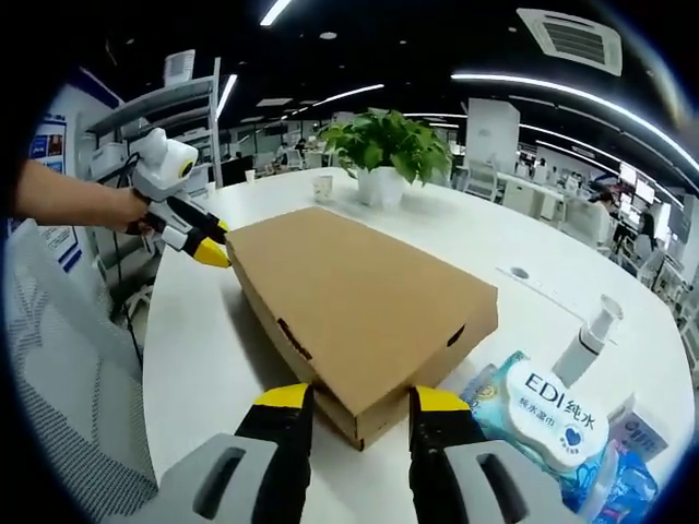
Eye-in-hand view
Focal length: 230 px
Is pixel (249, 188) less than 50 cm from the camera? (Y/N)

N

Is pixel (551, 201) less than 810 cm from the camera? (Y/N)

Y

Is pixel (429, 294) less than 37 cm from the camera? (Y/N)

Y

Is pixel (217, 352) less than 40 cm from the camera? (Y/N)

Y

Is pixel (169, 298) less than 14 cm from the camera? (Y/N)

N

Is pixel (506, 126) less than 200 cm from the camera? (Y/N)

N

